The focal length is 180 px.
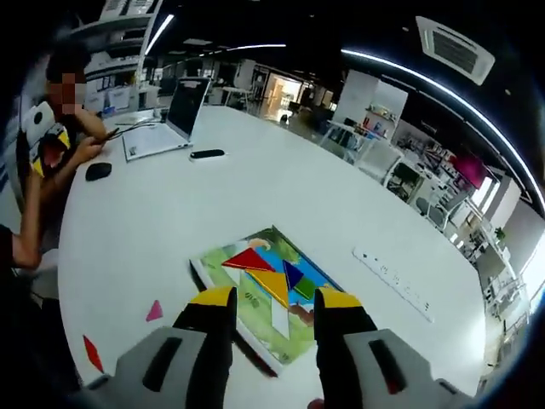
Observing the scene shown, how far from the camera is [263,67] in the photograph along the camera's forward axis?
413.2 cm

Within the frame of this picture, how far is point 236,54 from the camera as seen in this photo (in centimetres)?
378.6

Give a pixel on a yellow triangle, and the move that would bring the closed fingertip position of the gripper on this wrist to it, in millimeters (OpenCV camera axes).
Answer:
(271, 285), offset (-16, 60, 116)

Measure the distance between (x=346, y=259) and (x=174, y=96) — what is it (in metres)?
0.94

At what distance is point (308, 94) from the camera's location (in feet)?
14.86

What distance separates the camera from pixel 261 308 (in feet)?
0.69

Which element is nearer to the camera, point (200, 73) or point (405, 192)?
point (405, 192)

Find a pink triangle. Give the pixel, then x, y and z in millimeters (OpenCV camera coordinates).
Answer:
[154,311], at (-165, 145, 174)

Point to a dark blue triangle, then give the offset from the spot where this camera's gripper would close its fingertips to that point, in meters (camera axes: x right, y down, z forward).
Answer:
(294, 274), offset (0.019, 0.052, 0.138)

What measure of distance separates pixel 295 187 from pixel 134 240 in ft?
1.45

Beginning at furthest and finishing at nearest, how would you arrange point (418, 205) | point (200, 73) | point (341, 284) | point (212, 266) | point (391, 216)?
point (200, 73), point (418, 205), point (391, 216), point (341, 284), point (212, 266)

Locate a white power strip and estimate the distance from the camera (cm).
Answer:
(393, 278), 33.1 cm

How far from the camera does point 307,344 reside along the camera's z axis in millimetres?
176

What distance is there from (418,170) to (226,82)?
533.7 centimetres

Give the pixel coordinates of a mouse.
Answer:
[98,171]

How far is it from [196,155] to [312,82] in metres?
5.25

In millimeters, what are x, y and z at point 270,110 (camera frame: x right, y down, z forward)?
(-133, -2902, 4951)

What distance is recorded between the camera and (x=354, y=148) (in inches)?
163.57

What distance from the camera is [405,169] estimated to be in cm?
260.2

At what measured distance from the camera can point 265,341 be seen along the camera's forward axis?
172 millimetres

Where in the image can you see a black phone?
(208,153)

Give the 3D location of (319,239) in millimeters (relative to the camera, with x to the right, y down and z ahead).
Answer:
(98, 75, 380)

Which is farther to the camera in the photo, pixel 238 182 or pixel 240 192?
pixel 238 182
